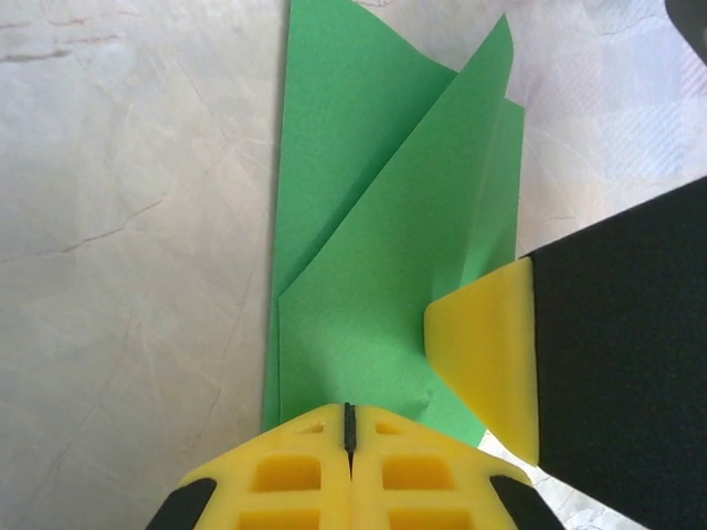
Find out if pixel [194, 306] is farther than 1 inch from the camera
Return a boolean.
true
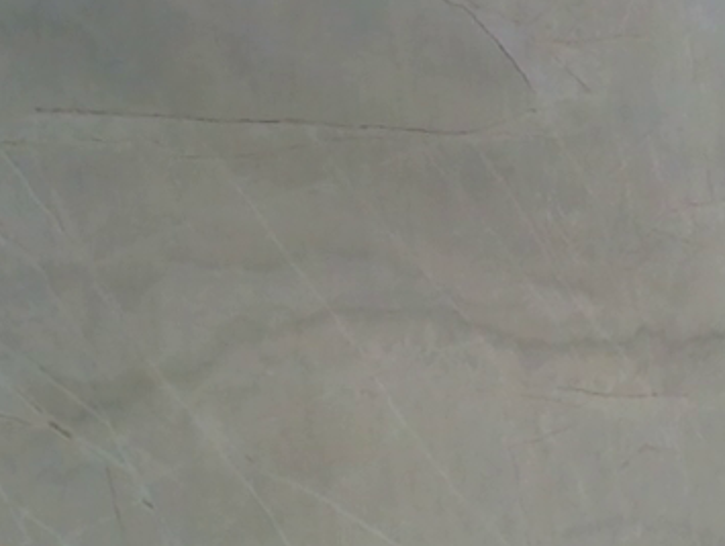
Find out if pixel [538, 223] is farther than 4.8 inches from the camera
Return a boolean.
true
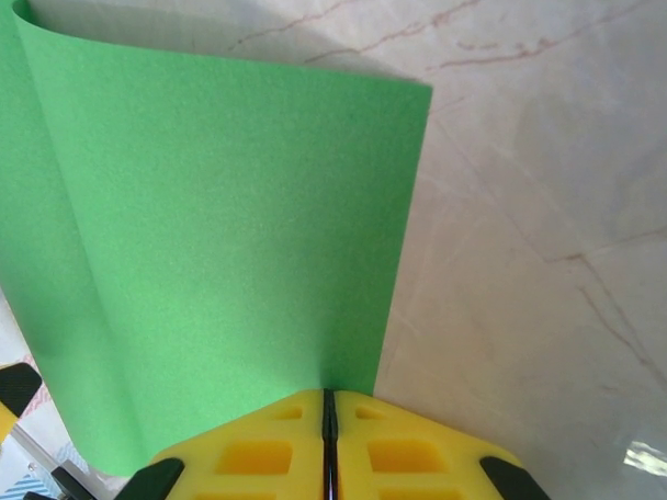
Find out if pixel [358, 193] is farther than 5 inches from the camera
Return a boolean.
false
